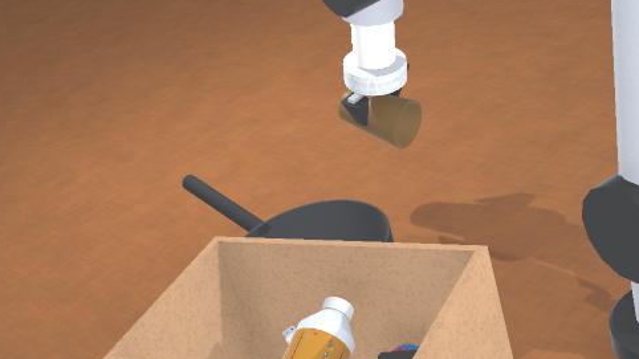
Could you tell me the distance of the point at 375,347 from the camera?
40.58 inches

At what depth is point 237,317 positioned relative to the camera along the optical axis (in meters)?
1.082

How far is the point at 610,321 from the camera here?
3.485 ft

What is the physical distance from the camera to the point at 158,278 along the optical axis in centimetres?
147.1

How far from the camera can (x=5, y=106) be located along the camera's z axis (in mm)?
2351

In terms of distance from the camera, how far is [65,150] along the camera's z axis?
2013mm

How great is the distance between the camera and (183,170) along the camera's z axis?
5.833 ft

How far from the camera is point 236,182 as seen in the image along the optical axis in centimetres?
167.9

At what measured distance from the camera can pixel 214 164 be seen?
176.2 cm
